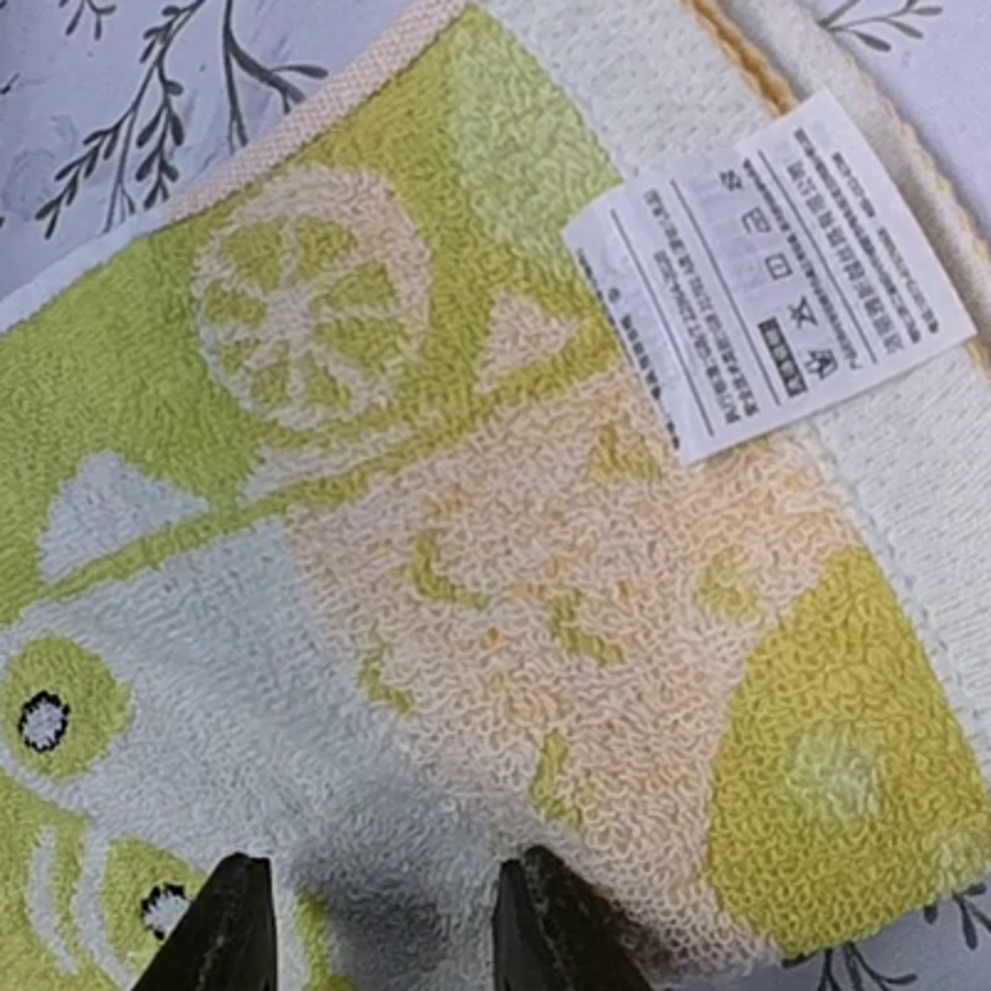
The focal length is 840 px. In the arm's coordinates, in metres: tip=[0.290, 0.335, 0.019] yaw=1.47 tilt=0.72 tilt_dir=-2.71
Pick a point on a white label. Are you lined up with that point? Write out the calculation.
White label: pixel (769, 278)
Spot straight below the gripper: (392, 882)
Offset right in the picture ≈ 0.048 m
Offset up in the picture ≈ 0.066 m
Picture right, in the arm's axes = (cos(yaw), sin(yaw)) = (cos(1.47), sin(1.47)) = (0.101, 0.995)
Picture up, in the arm's axes = (-sin(yaw), cos(yaw)) = (-0.995, 0.101)
Move = offset right × picture right + offset up × picture up = 0.048 × (0.101, 0.995) + 0.066 × (-0.995, 0.101) = (-0.061, 0.054) m
Target = tip + move = (0.290, 0.335) + (-0.061, 0.054) = (0.229, 0.389) m
Distance to move = √((-0.061)² + 0.054²) = 0.081 m
Lined up (within 0.02 m)? 0.081 ≥ 0.02, so no
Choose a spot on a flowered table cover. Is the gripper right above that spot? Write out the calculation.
Flowered table cover: pixel (43, 48)
Spot straight below the gripper: (392, 882)
Offset right in the picture ≈ -0.084 m
Offset up in the picture ≈ 0.153 m
Picture right, in the arm's axes = (cos(yaw), sin(yaw)) = (cos(1.47), sin(1.47)) = (0.101, 0.995)
Picture up, in the arm's axes = (-sin(yaw), cos(yaw)) = (-0.995, 0.101)
Move = offset right × picture right + offset up × picture up = -0.084 × (0.101, 0.995) + 0.153 × (-0.995, 0.101) = (-0.161, -0.068) m
Target = tip + move = (0.290, 0.335) + (-0.161, -0.068) = (0.129, 0.267) m
Distance to move = √((-0.161)² + (-0.068)²) = 0.175 m
Lined up (within 0.02 m)? 0.175 ≥ 0.02, so no
